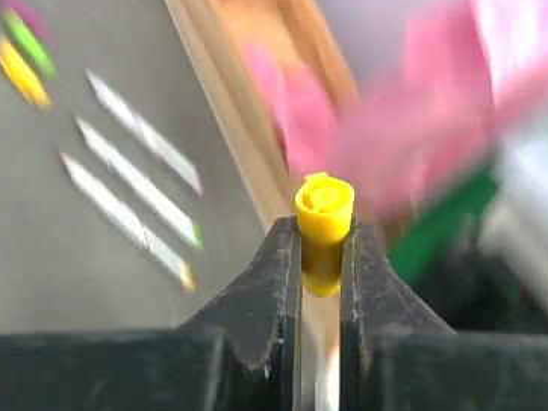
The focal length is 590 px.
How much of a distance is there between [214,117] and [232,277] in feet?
0.567

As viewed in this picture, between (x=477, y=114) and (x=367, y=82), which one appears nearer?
(x=477, y=114)

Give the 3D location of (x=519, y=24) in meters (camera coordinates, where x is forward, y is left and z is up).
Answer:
(0.331, -0.144, 0.106)

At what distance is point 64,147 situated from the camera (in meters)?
0.456

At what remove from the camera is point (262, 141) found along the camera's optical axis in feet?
1.894

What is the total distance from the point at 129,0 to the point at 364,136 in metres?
0.278

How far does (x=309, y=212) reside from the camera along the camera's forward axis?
0.411ft

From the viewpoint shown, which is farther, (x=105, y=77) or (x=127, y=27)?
(x=127, y=27)

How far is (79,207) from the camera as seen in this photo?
1.455 ft

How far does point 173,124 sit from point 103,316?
0.668 feet

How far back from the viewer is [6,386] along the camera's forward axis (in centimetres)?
3.4

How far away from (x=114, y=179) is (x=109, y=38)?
0.148 m

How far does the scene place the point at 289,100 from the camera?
2.183 ft

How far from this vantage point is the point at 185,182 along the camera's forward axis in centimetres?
53.4

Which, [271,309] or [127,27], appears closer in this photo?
[271,309]

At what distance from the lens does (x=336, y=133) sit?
1.746 feet

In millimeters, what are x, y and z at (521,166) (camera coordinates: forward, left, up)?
(182, -79, 12)

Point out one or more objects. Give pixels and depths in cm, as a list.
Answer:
- yellow cap (326, 213): 12.5 cm
